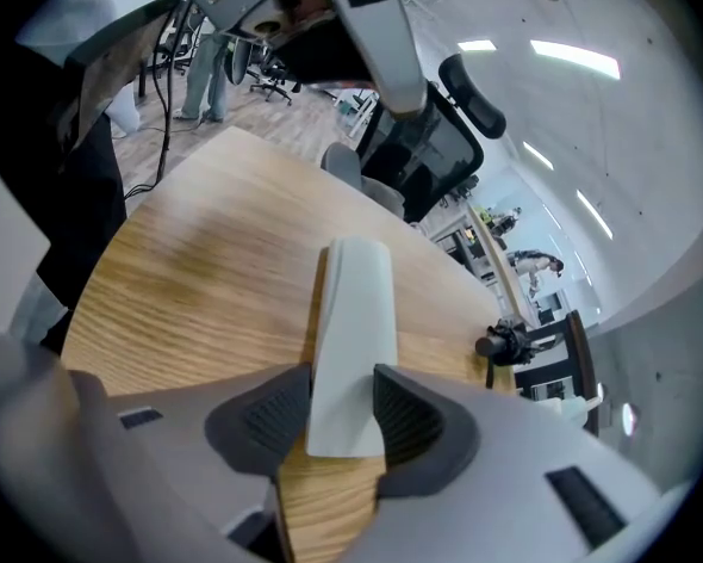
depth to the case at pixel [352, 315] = 13.3cm
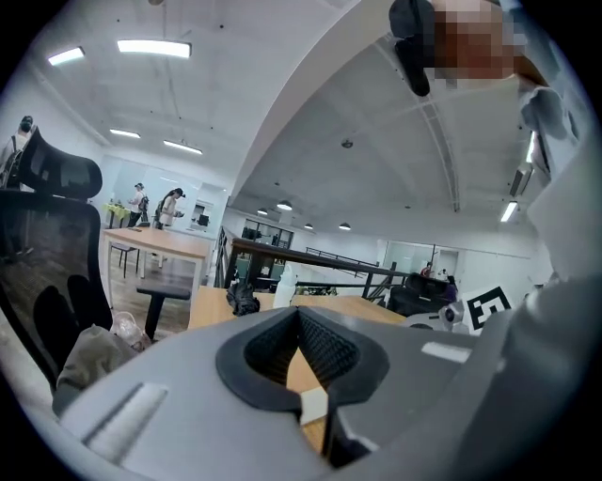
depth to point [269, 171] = 448.4cm
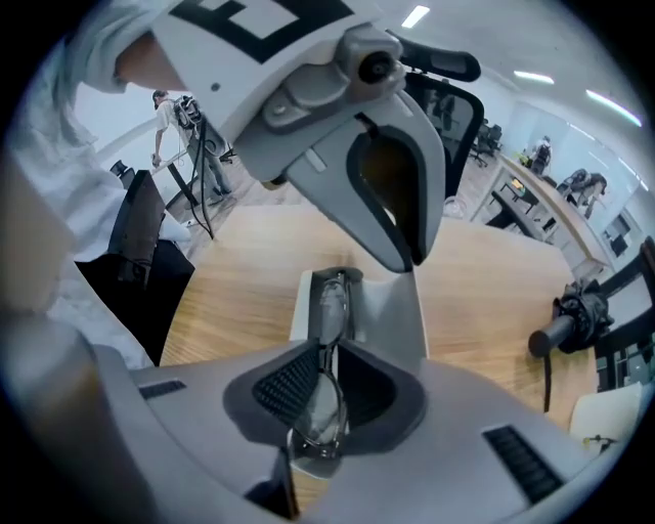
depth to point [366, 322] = 13.0cm
